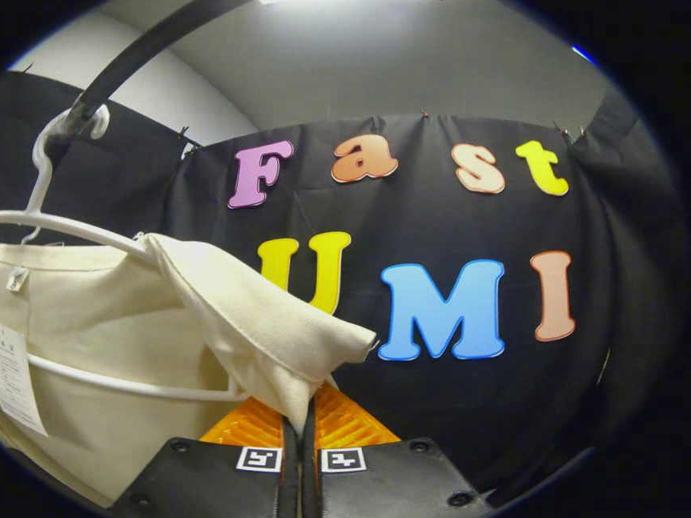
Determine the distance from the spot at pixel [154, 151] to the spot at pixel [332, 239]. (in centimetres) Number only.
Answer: 103.2
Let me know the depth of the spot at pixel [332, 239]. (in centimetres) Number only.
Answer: 72.4
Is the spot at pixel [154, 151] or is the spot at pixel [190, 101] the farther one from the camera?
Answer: spot at pixel [190, 101]
